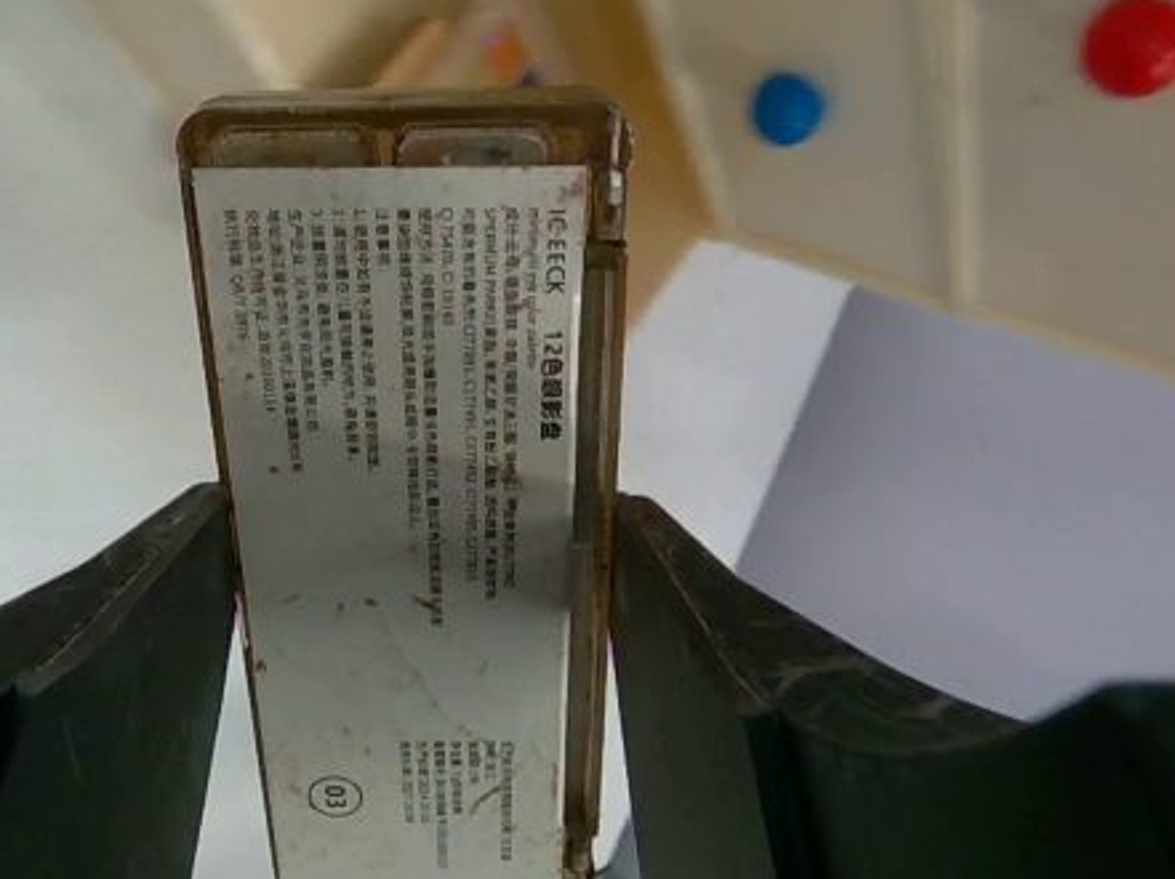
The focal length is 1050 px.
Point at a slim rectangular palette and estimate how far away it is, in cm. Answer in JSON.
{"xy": [398, 406], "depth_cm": 12.8}
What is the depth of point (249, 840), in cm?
42.8
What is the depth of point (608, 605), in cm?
14.2
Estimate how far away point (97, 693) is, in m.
0.090
